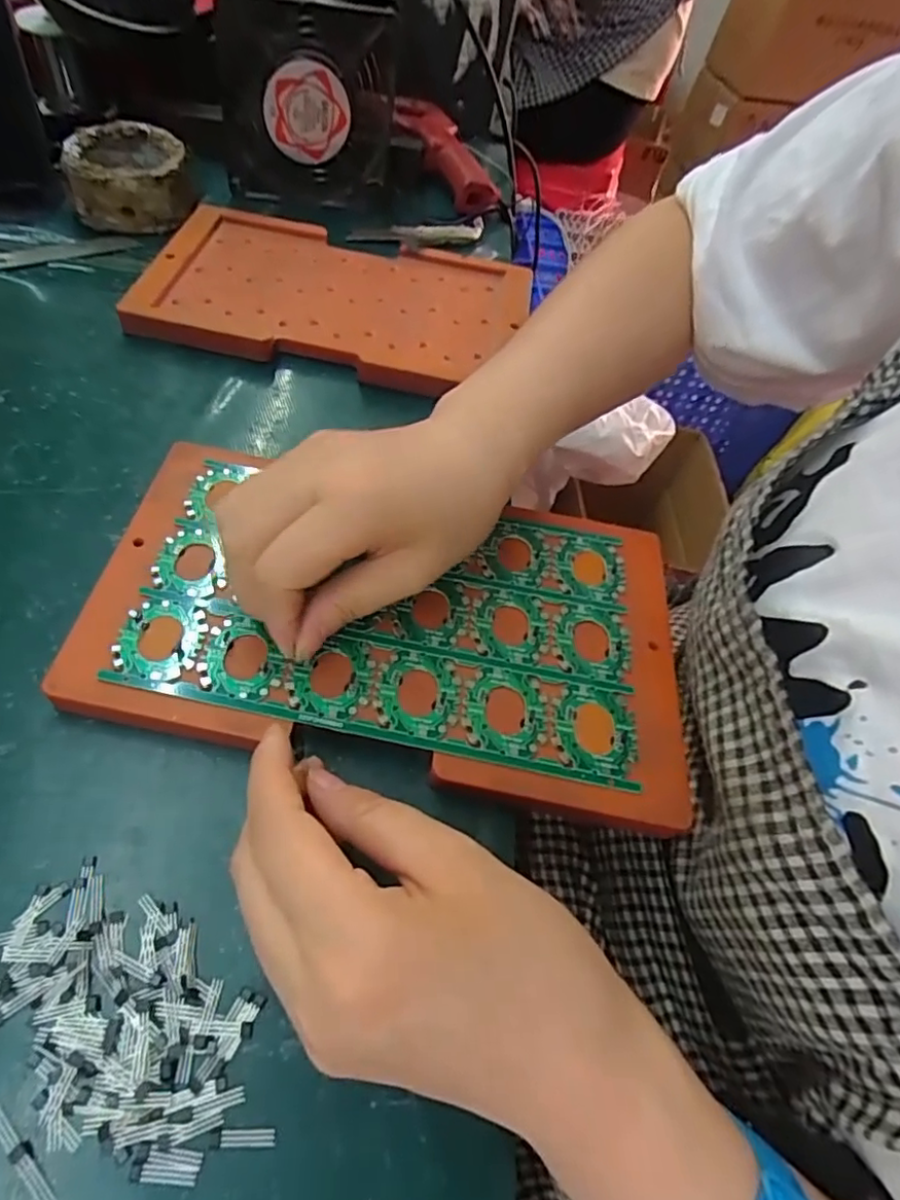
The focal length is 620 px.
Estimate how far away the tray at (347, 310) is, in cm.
40.1
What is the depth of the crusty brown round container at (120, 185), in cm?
44.2
